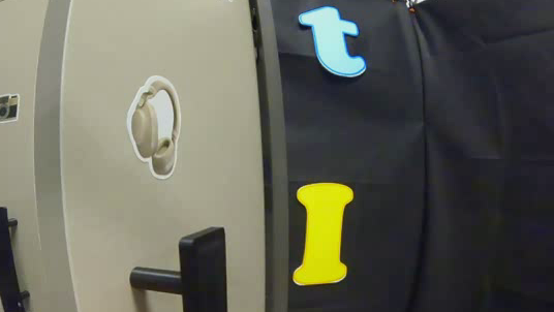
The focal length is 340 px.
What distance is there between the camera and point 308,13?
0.93m

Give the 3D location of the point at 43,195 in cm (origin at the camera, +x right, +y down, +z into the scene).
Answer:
(-7.6, 1.2, 8.9)

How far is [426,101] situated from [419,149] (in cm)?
22.1

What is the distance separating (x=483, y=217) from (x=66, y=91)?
39.33 inches

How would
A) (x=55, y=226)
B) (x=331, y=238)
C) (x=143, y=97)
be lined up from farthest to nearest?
(x=331, y=238) > (x=143, y=97) > (x=55, y=226)

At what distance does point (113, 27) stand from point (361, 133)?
0.84 metres

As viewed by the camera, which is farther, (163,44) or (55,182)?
(163,44)

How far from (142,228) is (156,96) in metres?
0.07

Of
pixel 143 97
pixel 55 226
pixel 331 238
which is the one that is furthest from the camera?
pixel 331 238

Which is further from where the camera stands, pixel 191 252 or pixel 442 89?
pixel 442 89

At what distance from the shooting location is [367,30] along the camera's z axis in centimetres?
100.2

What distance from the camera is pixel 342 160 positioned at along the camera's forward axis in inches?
34.44

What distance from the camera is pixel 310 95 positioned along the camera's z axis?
2.871ft

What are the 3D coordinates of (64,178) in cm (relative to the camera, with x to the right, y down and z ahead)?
(-6.8, 0.6, 9.2)

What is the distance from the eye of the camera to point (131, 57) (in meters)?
0.13

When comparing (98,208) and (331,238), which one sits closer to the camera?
(98,208)

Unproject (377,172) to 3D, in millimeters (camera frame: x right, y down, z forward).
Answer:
(285, 42, 905)

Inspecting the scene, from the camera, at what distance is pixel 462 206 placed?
2.890 feet

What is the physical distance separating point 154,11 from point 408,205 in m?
0.93

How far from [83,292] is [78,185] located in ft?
0.14

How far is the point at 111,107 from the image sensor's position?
11.8 centimetres

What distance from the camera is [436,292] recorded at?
0.87m

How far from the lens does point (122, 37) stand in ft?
0.41
